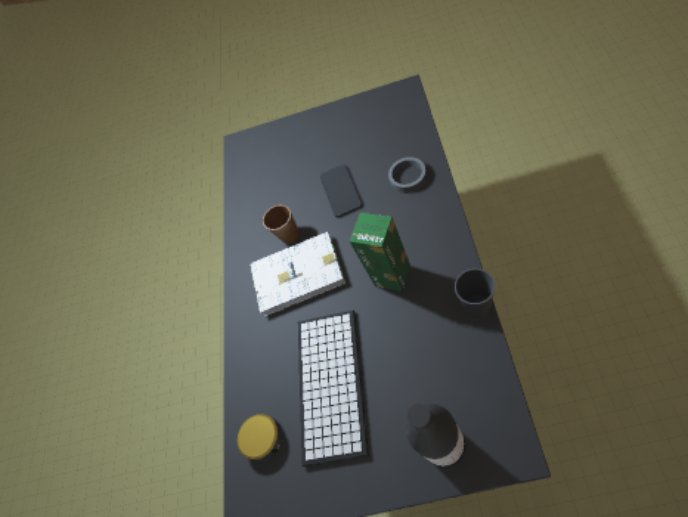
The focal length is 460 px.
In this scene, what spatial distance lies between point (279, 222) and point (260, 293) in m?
0.191

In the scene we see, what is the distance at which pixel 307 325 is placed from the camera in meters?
1.017

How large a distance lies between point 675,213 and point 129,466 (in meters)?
2.442

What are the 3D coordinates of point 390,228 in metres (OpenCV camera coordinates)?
(0.089, -0.057, 0.868)

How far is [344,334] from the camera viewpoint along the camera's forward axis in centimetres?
97.9

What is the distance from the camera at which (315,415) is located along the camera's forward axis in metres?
0.914

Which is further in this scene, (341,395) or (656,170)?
(656,170)

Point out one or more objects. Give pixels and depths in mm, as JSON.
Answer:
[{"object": "cup", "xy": [476, 291], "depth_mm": 937}, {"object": "can", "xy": [260, 437], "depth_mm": 908}, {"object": "phone", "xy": [341, 191], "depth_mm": 1186}]

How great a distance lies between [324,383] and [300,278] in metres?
0.254

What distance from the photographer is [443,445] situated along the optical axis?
0.643 meters

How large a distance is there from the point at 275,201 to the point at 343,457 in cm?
67.6

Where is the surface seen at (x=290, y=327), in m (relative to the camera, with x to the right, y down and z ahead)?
(-0.120, 0.155, 1.049)

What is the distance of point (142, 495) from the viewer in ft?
6.115

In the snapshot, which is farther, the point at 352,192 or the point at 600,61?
the point at 600,61

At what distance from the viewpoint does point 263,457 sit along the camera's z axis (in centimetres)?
89.3

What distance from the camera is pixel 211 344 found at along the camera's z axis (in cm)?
210.7

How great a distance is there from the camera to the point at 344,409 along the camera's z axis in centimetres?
90.1
